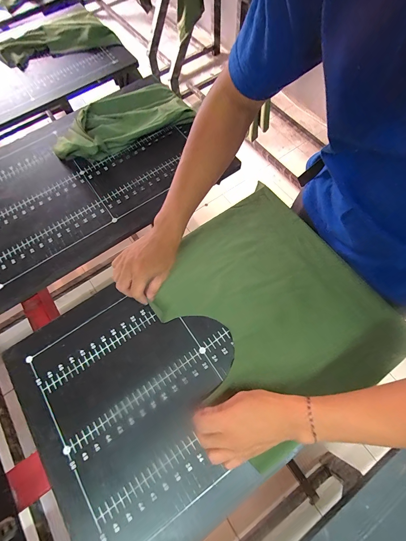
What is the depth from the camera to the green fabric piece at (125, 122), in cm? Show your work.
Opposite edges: (53, 151), (179, 97)
Physical span across the line of sight ≈ 33.6 cm
Span in pixels = √((179 - 53)² + (151 - 97)²) = 137 px
Focal length ≈ 260 px
Depth = focal length × physical span / span in pixels = 260 × 33.6 / 137 = 63.8 cm
